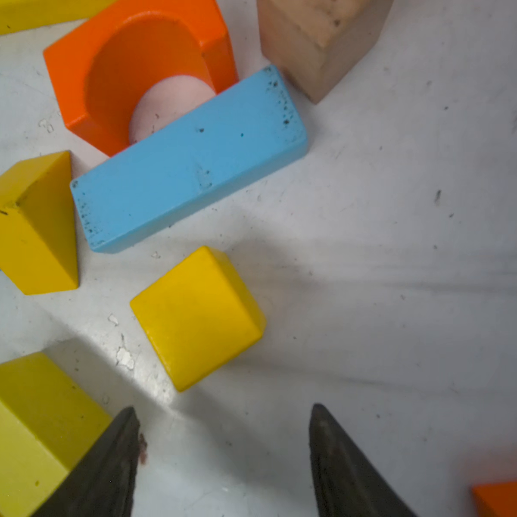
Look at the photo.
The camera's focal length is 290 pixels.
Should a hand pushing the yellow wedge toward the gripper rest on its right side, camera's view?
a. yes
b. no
b.

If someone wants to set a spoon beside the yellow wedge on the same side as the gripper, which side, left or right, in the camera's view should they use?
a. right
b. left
a.

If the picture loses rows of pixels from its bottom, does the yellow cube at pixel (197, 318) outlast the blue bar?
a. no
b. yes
a.

